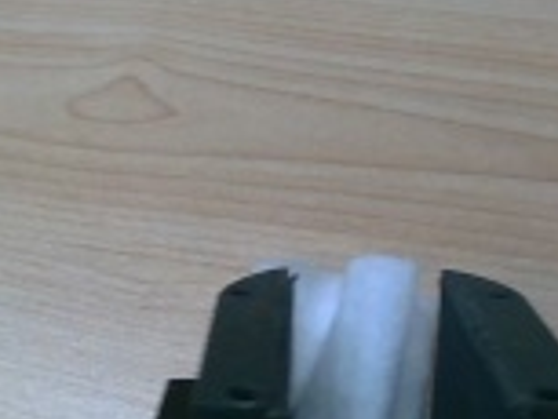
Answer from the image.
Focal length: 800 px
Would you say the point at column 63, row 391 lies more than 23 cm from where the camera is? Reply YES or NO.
NO
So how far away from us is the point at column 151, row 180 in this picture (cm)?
13.8 cm
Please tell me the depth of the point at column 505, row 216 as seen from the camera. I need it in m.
0.123 m
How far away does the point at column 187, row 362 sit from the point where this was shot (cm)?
11.9 cm
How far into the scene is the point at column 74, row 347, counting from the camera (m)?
0.124 m
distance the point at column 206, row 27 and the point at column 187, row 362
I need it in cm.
6.7 cm
